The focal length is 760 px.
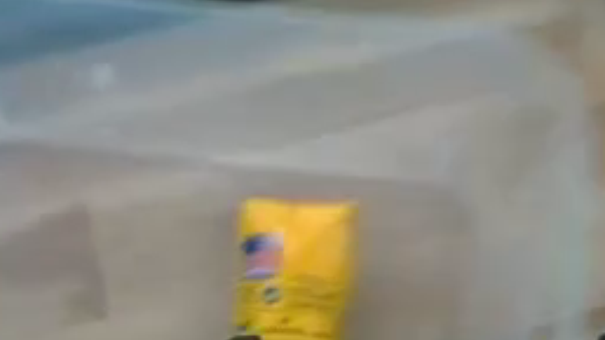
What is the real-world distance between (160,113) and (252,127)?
1.25 inches

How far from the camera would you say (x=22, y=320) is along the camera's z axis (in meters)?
0.245

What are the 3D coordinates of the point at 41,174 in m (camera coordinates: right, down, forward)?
(-0.086, 0.002, 0.261)

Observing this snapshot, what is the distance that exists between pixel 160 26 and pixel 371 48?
0.074 m

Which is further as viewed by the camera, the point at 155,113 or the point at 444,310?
the point at 155,113

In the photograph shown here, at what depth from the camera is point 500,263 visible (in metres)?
0.240

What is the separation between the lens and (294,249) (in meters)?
0.220

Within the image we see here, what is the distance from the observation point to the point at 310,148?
25.7 cm

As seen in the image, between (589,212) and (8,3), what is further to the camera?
(8,3)

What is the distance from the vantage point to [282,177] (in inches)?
10.03

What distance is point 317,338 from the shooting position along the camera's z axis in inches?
8.26

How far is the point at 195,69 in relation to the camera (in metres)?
0.270

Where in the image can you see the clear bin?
(151, 270)

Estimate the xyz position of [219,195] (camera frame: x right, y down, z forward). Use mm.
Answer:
(-27, 9, 254)

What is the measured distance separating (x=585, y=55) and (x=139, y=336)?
0.178m

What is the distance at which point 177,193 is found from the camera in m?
0.255

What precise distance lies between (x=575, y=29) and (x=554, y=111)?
3.3 centimetres
